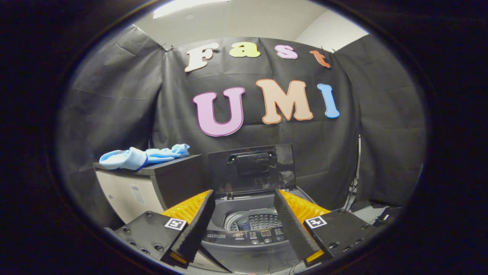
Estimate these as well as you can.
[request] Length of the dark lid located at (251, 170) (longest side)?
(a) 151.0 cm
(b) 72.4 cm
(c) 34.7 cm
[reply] (c)
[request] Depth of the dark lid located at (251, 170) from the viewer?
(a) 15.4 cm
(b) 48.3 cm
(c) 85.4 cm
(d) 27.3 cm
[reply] (b)
